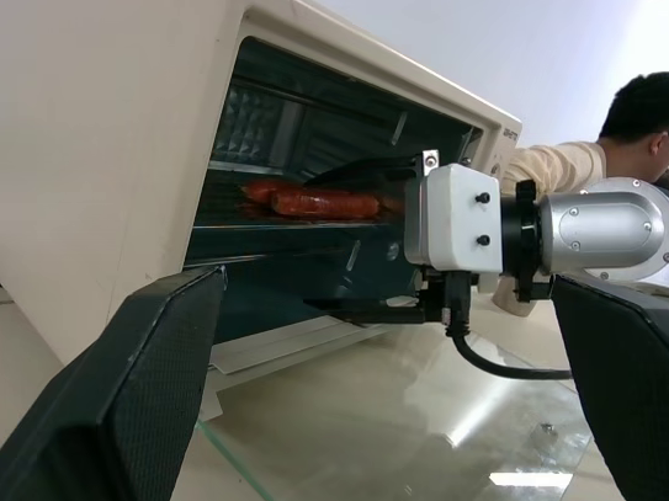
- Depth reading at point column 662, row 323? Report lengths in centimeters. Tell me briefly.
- Somewhere near 6.9 cm.
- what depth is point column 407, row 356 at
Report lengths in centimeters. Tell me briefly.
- Maybe 37.6 cm.
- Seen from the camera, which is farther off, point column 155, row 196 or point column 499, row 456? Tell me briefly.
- Point column 499, row 456 is farther.
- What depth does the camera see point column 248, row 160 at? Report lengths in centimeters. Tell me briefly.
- It's about 46.9 cm away.
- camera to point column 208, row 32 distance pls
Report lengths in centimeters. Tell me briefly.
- Roughly 16.4 cm.
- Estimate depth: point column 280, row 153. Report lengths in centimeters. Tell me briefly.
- I'd say 48.5 cm.
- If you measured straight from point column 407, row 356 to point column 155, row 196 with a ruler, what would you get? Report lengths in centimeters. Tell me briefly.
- I get 25.0 cm.
